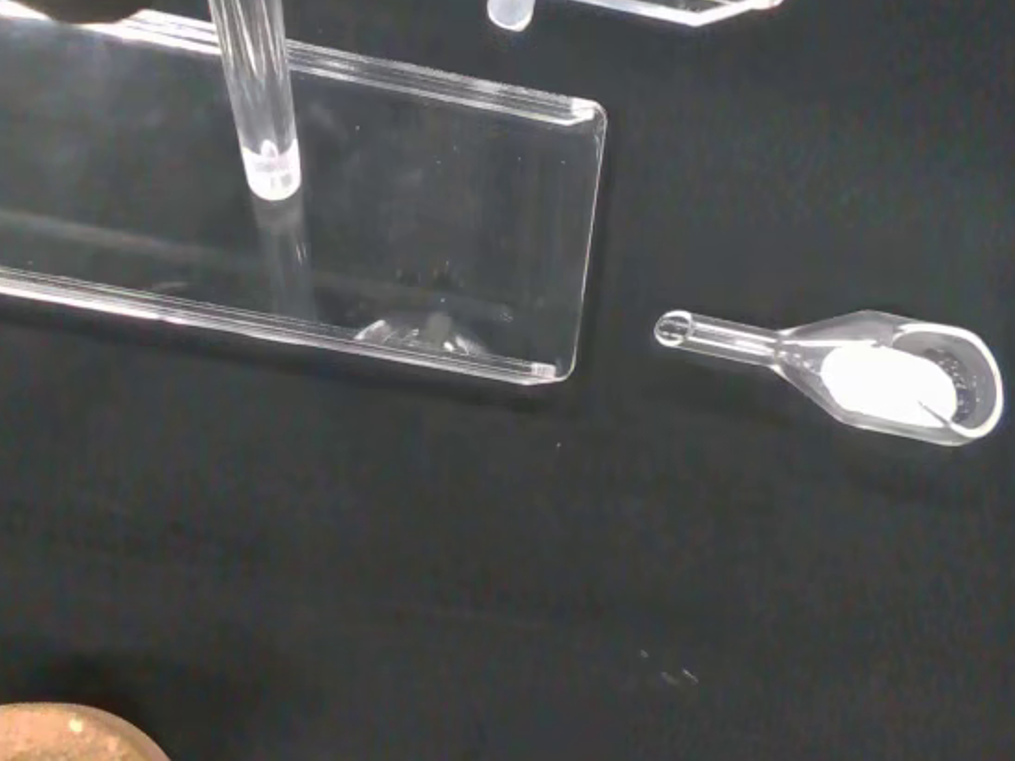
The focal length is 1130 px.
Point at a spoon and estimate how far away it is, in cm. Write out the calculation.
Pixel: (877, 374)
Endpoints: (654, 327), (1003, 397)
Size in the image = √((1003 − 654)² + (397 − 327)²) = 356 px
Actual size ≈ 10.8 cm
Distance from the camera = focal length × actual size ÷ size in the image = 1130 × 10.8 ÷ 356 = 34.3 cm
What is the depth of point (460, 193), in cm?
35.7
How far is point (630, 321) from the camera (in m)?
0.35
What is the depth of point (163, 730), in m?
0.30
